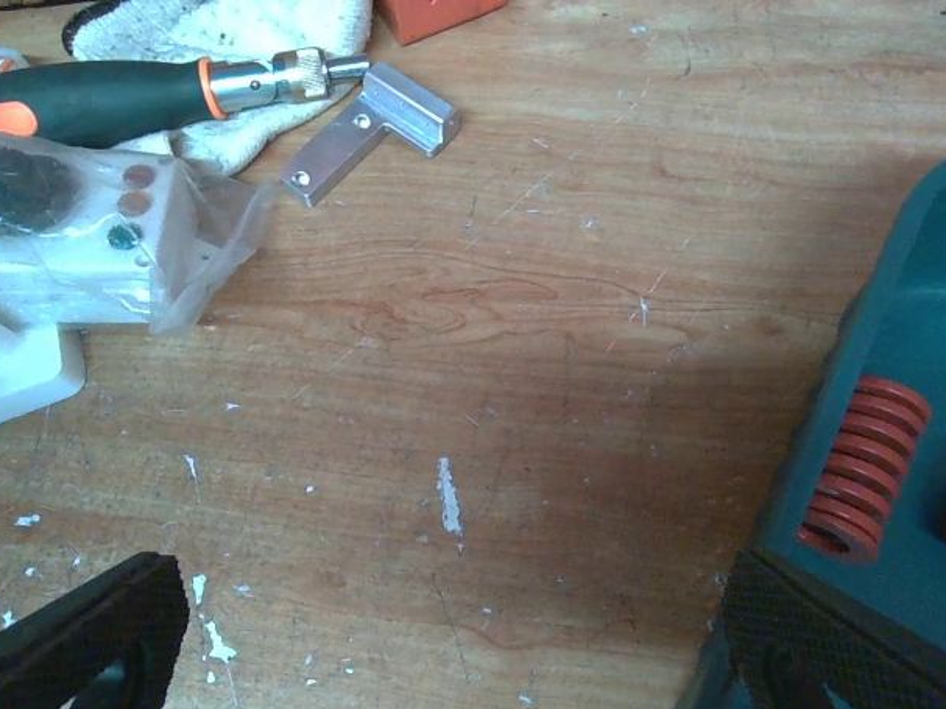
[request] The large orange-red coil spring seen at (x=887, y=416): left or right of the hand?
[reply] Right.
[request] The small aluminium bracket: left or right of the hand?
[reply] Left.
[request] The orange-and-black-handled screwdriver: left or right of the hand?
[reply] Left.
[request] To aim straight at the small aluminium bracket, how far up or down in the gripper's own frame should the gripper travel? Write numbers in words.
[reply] Fifty-nine millimetres up.
